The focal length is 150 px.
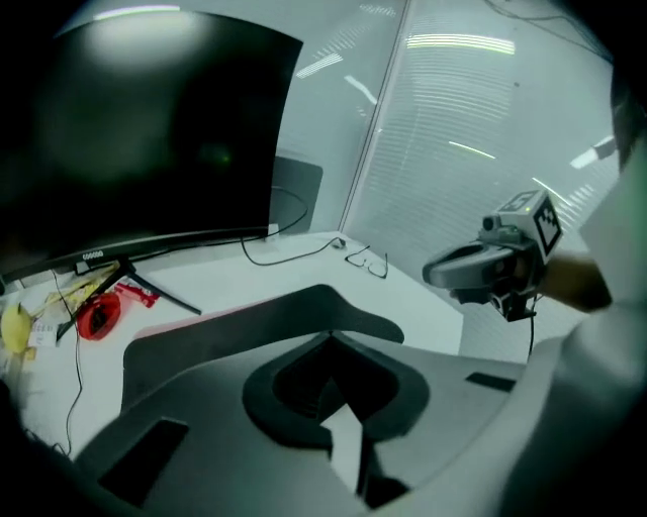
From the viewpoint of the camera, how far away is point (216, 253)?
346 millimetres

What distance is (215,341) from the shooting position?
0.178m

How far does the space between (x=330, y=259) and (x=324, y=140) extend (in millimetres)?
404

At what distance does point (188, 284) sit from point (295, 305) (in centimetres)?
22.4

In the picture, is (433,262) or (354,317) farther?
(354,317)

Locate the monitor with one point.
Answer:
(142, 131)

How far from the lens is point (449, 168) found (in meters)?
0.374

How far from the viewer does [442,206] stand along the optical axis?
1.380 ft

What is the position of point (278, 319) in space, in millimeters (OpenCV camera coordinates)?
(-81, 107, 245)

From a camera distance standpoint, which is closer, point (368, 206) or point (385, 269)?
point (385, 269)

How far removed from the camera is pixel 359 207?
0.659 m

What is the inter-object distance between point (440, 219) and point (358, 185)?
366 millimetres

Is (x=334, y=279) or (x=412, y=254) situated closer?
(x=334, y=279)

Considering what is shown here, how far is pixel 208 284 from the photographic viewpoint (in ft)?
0.861

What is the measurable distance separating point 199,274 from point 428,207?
2.241ft

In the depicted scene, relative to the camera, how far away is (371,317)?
0.970 ft

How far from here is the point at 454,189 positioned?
0.380 m

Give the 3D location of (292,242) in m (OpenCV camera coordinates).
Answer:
(-0.111, -0.050, 0.502)
